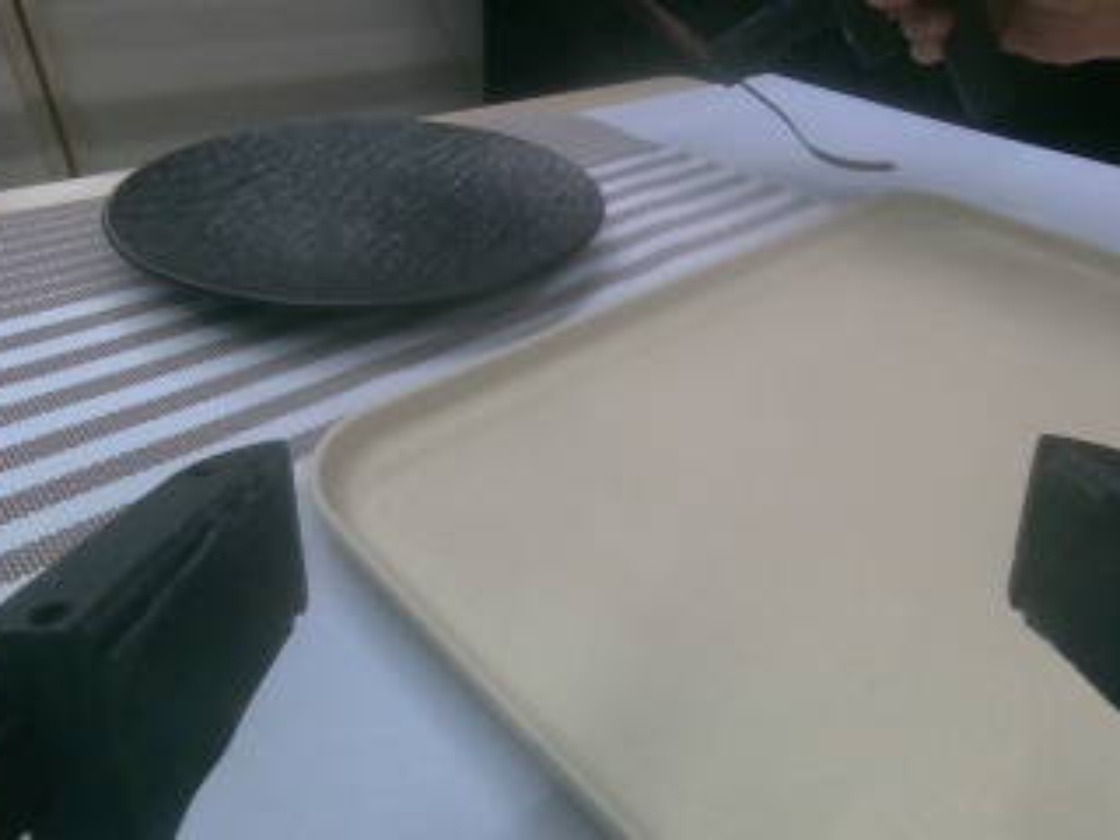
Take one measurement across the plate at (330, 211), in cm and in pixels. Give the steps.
Actual size ~ 20.3 cm
Edge pixels: (106, 213), (603, 213)
Size in the image = 603 - 106 = 497 px
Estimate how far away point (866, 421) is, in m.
0.263
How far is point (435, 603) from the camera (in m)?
0.188
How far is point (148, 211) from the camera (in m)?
0.317
